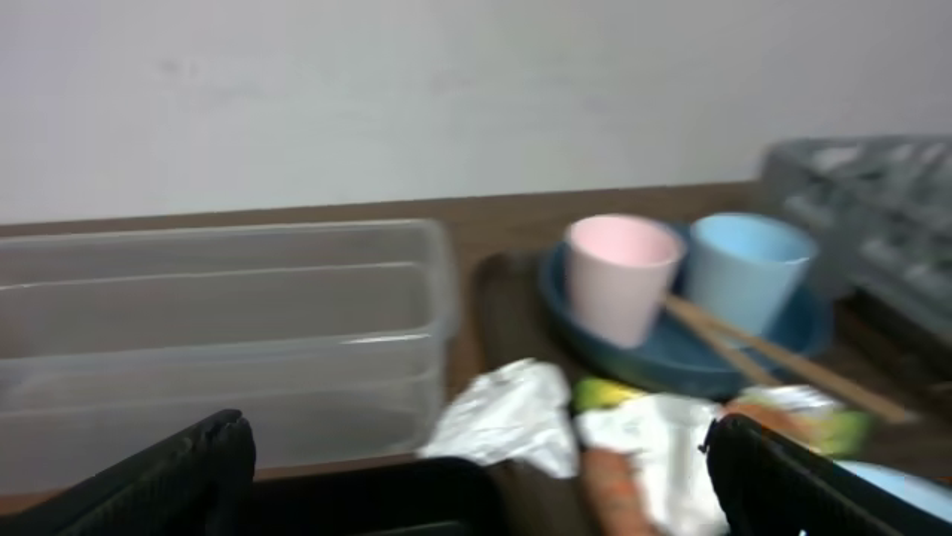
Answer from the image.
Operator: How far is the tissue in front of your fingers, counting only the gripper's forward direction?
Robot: 131 mm
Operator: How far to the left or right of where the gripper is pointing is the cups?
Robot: right 94 mm
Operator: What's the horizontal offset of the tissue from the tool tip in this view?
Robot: right 15 mm
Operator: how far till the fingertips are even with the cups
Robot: 208 mm
